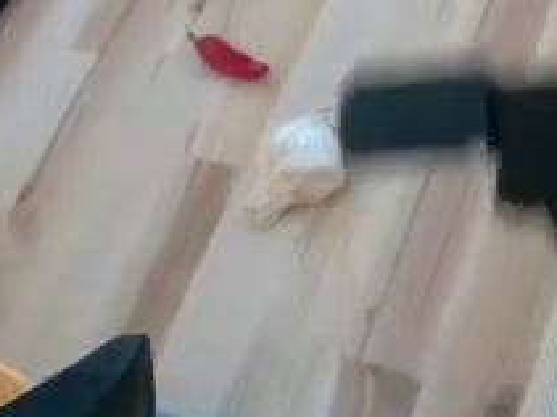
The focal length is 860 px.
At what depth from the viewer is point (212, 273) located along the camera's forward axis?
44.6 cm

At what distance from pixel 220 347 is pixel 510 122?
0.870 ft

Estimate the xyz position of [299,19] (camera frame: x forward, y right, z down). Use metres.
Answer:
(0.514, 0.013, -0.112)

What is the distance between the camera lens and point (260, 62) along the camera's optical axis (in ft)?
1.640

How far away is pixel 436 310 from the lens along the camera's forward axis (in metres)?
0.404

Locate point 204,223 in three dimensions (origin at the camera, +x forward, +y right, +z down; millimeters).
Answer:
(462, -40, 8)

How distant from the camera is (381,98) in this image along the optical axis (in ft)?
0.644

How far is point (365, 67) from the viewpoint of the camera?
485 millimetres

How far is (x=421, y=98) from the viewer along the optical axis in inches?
7.62

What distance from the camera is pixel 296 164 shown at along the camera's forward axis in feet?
1.386

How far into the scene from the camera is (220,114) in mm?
495

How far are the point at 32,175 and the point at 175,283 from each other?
12.6 centimetres

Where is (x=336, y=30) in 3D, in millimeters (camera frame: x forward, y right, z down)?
(503, 34, -104)

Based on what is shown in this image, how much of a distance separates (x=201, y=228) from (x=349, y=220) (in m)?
0.081

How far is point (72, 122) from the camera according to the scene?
0.523 meters

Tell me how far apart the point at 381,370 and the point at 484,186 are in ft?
0.353
